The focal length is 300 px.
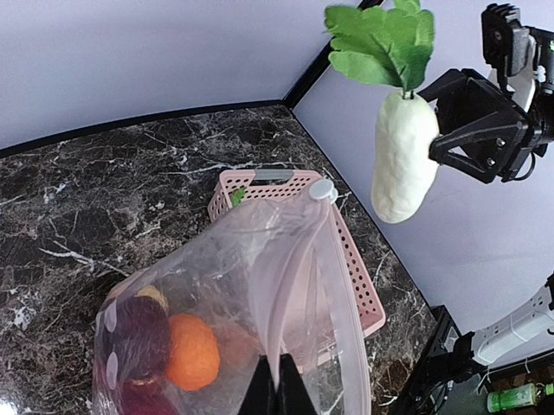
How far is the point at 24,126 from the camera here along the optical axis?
1.131 ft

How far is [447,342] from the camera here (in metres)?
0.619

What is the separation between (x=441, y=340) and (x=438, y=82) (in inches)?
25.79

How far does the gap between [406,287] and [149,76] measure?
0.704 m

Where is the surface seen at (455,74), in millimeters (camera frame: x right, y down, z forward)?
(163, -118, 207)

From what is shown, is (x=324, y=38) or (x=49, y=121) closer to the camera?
(x=49, y=121)

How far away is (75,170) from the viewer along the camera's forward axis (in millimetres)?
383

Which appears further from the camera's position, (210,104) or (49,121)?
(210,104)

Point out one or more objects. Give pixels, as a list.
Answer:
- white slider (322,189)

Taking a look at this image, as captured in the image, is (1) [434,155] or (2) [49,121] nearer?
(1) [434,155]

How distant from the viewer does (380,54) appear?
6.42 inches

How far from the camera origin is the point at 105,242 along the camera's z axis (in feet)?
1.184

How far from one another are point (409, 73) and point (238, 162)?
0.428m

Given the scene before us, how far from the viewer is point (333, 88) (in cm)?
73.6

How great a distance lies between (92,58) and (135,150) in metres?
0.172

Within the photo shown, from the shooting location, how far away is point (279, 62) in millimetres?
646

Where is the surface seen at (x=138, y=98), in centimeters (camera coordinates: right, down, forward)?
(-23.9, -20.0, 47.9)

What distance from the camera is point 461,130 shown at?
0.577ft
